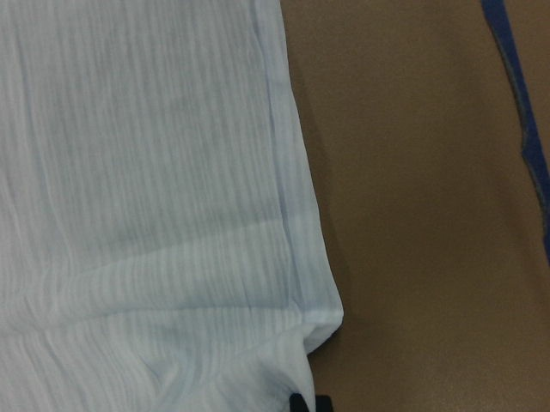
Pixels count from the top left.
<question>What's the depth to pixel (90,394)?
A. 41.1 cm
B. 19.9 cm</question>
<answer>B</answer>
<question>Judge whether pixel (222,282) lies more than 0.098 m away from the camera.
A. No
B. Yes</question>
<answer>B</answer>
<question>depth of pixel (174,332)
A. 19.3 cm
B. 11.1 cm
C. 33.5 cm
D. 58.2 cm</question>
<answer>A</answer>
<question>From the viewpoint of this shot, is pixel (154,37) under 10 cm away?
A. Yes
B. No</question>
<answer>B</answer>
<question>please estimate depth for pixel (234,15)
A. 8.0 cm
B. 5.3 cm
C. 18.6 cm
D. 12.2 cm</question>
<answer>C</answer>
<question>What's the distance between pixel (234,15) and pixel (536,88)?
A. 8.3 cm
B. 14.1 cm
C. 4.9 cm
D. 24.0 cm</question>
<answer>B</answer>
